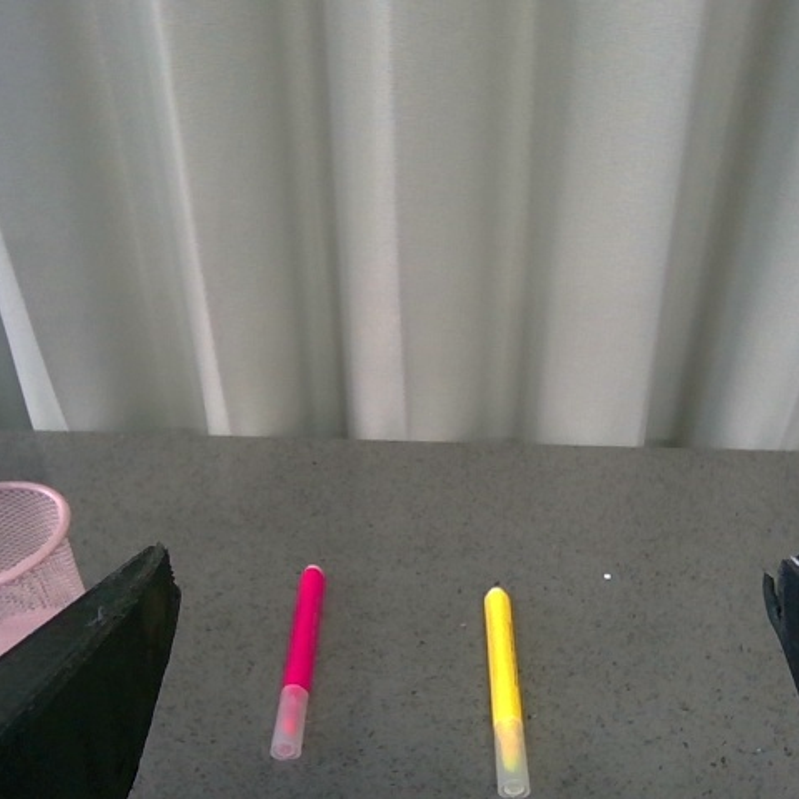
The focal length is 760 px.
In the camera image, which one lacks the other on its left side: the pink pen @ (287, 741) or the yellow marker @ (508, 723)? the pink pen
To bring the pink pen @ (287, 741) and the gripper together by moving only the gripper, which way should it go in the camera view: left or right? left
